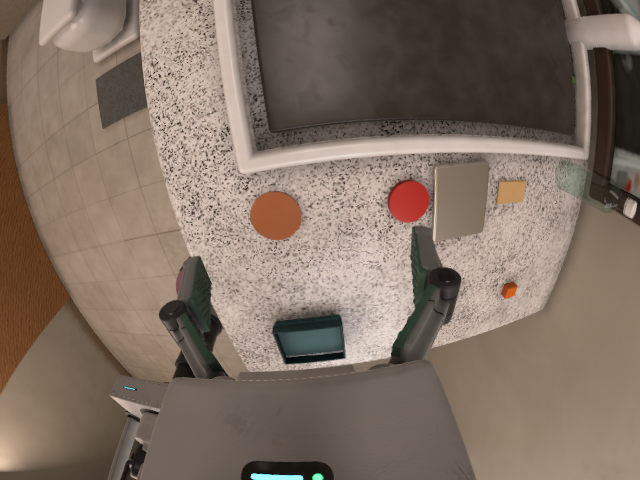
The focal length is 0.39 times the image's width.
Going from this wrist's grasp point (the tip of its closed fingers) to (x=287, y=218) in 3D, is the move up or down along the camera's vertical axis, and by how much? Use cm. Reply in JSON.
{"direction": "up", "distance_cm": 4.0}

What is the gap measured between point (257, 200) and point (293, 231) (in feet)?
0.213

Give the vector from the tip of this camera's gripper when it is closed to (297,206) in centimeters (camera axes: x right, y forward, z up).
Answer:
(-2.0, 16.3, 5.5)

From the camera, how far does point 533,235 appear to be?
36.7cm

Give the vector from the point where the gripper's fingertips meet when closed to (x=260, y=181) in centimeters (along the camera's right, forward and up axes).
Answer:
(-6.7, 14.9, 8.6)

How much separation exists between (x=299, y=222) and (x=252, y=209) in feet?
0.216

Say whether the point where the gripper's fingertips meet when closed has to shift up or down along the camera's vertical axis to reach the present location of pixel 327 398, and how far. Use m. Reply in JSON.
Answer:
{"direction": "down", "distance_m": 0.026}

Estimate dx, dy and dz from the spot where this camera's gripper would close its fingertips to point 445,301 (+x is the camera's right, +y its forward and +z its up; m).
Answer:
(0.065, -0.060, -0.016)

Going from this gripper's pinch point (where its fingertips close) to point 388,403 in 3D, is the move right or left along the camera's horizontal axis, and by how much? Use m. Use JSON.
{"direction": "right", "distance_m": 0.025}

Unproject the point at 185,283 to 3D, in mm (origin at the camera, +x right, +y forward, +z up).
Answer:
(-76, 123, -24)

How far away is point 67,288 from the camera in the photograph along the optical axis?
4.810ft

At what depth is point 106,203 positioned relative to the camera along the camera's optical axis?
1153 mm

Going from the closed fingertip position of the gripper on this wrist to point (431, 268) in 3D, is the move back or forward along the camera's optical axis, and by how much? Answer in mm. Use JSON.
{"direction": "back", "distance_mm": 49}

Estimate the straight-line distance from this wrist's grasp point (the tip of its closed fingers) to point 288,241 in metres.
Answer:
0.195

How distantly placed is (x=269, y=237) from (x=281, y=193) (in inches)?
2.62

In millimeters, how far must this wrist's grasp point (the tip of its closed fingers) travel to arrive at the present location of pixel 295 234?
189

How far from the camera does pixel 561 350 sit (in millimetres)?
390

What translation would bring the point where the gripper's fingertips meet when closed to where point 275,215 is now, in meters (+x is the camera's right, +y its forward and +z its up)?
(-0.050, 0.168, 0.044)

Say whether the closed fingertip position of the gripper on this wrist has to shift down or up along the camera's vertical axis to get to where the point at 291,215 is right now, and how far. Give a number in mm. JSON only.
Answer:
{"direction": "up", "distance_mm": 44}

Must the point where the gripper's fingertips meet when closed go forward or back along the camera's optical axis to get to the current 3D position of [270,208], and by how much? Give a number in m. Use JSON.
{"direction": "forward", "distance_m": 0.163}
